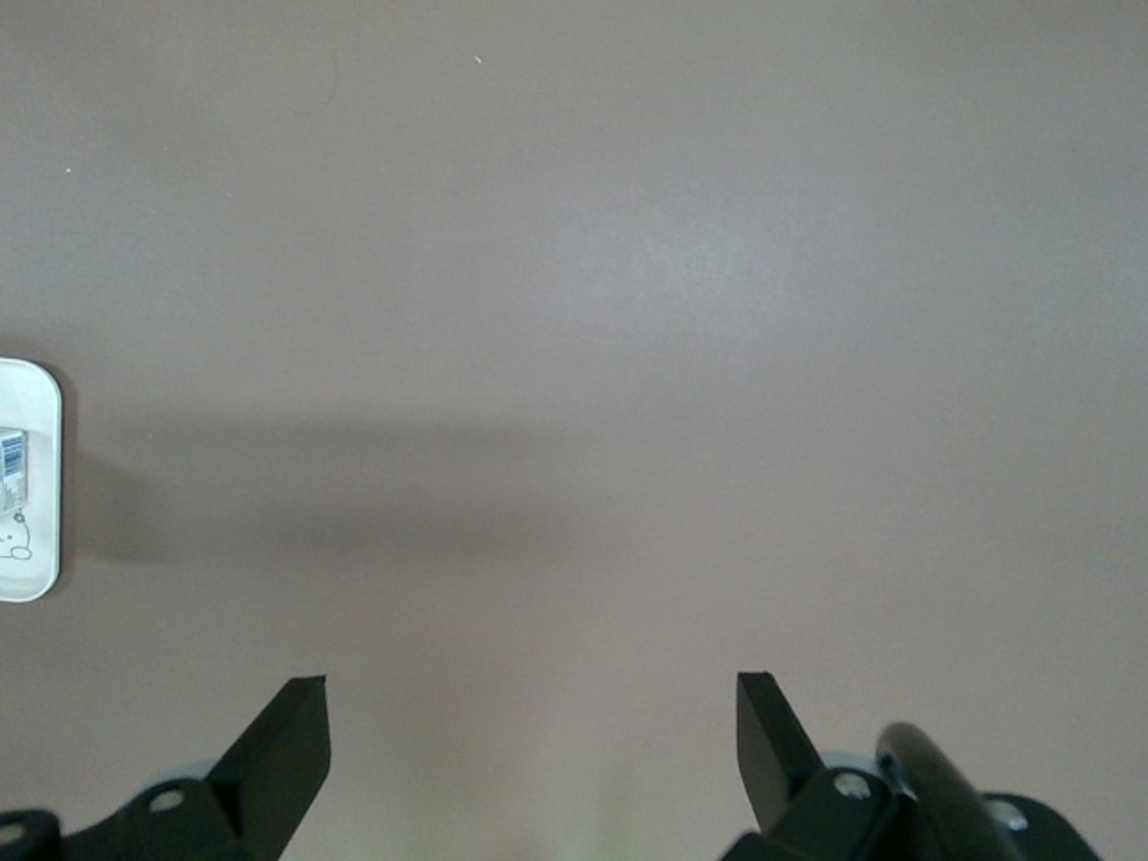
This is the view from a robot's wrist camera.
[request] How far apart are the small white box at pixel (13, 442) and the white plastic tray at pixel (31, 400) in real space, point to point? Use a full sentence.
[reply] The white plastic tray at pixel (31, 400) lies at a distance from the small white box at pixel (13, 442) of about 39 mm.
